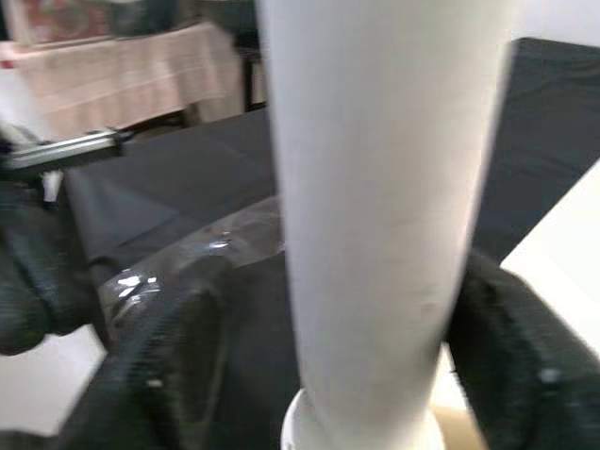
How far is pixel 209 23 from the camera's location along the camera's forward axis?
90.1 centimetres

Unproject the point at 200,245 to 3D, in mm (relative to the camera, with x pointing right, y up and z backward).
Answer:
(-77, -16, -294)

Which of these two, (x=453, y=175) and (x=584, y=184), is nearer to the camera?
(x=453, y=175)

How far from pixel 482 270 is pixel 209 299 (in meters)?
0.055

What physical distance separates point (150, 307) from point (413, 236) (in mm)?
51

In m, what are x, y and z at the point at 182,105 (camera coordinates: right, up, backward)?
(-0.296, 0.302, -0.953)

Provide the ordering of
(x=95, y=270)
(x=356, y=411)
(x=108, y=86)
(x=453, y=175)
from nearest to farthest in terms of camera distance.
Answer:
1. (x=453, y=175)
2. (x=356, y=411)
3. (x=95, y=270)
4. (x=108, y=86)

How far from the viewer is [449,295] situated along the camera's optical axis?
71 mm

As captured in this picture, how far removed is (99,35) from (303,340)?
0.944 meters

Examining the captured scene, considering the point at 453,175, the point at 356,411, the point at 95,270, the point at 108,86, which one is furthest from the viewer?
the point at 108,86

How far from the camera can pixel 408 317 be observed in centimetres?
7.0

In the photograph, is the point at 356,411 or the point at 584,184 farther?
the point at 584,184

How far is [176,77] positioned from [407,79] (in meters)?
0.979

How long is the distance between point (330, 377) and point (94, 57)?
938 mm

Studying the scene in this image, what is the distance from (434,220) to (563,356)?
29mm

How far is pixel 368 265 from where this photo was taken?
0.063 metres

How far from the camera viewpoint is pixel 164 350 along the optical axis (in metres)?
0.064

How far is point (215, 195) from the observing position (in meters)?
0.349

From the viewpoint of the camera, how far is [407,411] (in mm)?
83

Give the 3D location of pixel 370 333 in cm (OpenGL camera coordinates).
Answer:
(1.3, -2.0, -7.1)

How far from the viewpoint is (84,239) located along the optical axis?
0.304 metres

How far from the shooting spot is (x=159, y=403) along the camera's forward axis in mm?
61
